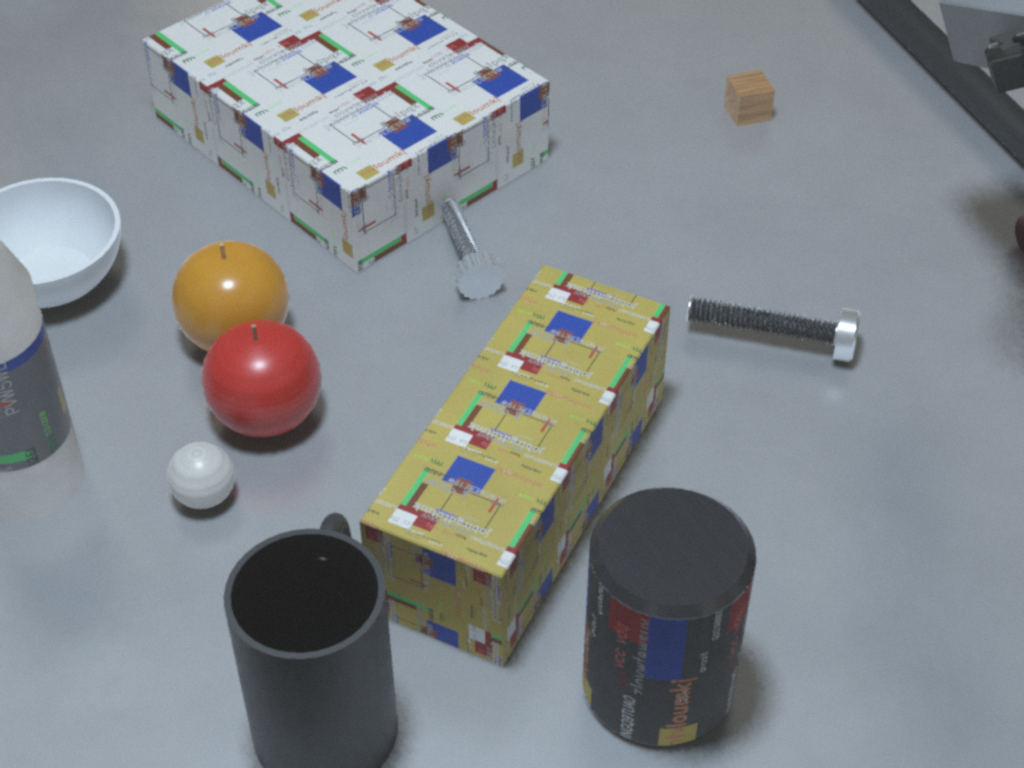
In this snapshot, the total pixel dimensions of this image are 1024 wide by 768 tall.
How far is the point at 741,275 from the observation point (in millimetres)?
1017

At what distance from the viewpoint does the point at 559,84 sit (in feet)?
3.784

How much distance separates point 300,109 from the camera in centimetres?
102.9

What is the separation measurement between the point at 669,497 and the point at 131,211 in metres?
0.469

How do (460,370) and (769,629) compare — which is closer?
(769,629)

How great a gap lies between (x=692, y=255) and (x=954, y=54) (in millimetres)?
202

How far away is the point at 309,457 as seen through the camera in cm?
91.4

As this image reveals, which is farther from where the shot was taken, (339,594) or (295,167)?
(295,167)

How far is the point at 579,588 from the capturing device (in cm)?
85.2

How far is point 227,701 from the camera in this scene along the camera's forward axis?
80.5 cm

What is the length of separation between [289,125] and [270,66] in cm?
6.4

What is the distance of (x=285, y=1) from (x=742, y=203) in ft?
1.097

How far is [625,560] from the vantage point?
72.6cm

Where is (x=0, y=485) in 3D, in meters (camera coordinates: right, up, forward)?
(-0.266, -0.053, 0.863)

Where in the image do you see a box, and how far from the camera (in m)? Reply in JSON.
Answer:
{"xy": [517, 462], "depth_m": 0.814}

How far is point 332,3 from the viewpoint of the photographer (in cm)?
111.0

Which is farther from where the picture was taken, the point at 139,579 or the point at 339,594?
the point at 139,579

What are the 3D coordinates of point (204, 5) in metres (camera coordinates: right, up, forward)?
(-0.227, 0.279, 1.221)
